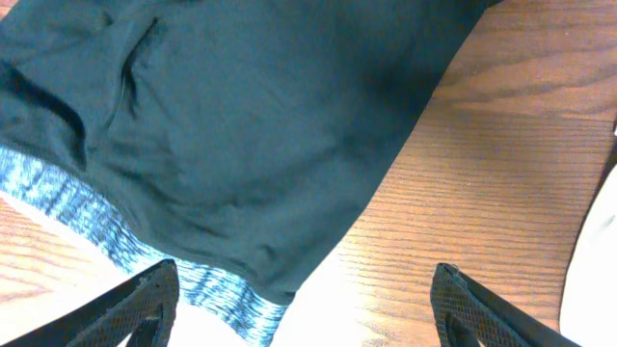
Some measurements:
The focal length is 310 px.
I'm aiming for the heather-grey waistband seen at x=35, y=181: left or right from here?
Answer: Left.
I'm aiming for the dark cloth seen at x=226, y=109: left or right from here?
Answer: Left.
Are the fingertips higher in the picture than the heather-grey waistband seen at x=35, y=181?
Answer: No.
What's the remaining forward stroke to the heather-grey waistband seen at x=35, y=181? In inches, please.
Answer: 6 in.
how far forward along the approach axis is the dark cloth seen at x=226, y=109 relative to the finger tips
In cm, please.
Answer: 17 cm.
